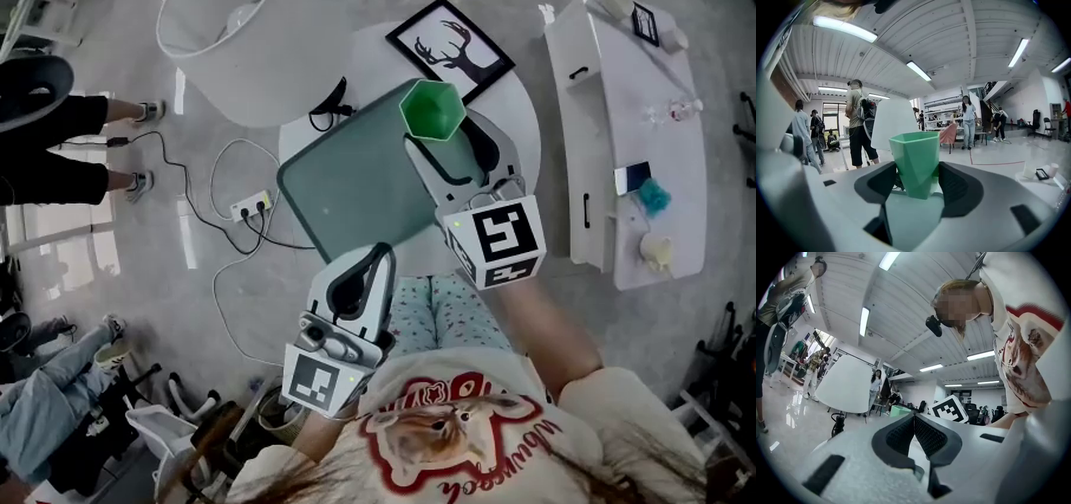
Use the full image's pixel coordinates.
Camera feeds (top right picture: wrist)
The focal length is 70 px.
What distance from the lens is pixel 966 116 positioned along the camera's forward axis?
2006 mm

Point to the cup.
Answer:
[916,158]

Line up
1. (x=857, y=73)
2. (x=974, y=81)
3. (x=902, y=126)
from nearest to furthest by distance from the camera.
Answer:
(x=902, y=126) → (x=857, y=73) → (x=974, y=81)

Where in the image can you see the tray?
(913, 217)

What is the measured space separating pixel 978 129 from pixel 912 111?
3224mm

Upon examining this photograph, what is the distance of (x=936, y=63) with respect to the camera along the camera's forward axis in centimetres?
203.6

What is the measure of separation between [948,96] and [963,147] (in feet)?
18.43

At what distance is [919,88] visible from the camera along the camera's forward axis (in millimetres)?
3876

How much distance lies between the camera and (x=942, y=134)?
205.2 centimetres

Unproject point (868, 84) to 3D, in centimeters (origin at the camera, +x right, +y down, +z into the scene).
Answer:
(-212.1, -183.0, 276.4)

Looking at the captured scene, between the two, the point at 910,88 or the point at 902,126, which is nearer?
the point at 902,126

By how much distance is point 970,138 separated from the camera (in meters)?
2.05

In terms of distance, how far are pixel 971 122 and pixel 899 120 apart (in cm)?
245.0

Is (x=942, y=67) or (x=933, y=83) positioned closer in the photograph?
(x=942, y=67)

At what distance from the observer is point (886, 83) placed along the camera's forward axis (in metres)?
3.05

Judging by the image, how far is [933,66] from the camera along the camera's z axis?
2.22 meters

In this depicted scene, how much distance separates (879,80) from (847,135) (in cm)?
251.8

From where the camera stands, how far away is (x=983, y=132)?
205.9cm

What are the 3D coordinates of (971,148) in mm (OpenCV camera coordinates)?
(1774, 753, 2000)
